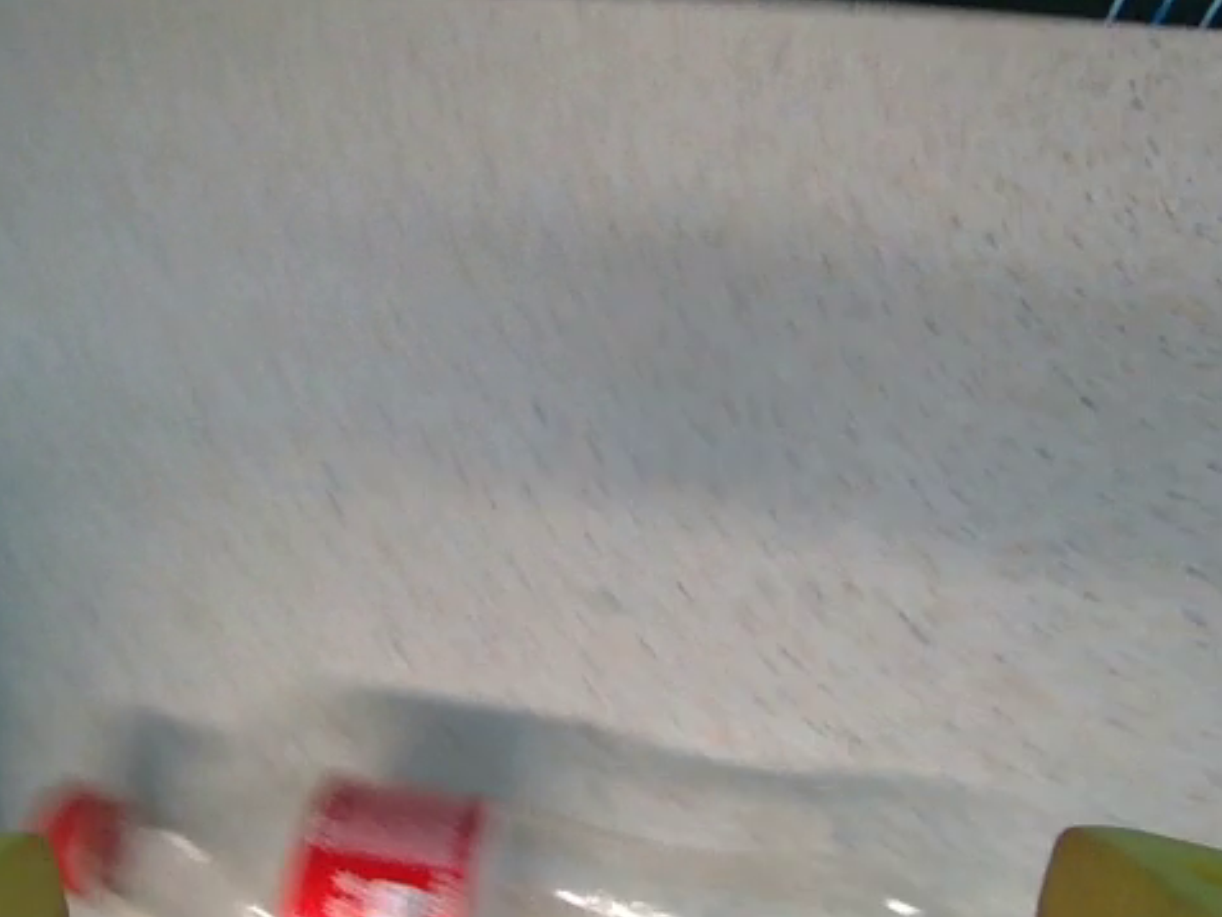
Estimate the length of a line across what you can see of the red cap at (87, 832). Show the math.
True span ≈ 3.3 cm
Endpoints: (64, 787), (112, 881)
Apparent span = sqrt((112 - 64)^2 + (881 - 787)^2) = 106 px
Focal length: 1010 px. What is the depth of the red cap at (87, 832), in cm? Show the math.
Depth = focal length * true span / apparent span = 1010 * 3.3 / 106 = 31.4 cm
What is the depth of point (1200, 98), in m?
0.392
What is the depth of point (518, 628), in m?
0.330
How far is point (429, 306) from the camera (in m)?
0.385
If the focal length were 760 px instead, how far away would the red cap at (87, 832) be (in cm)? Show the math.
Depth = focal length * true span / apparent span = 760 * 3.3 / 106 = 23.7 cm
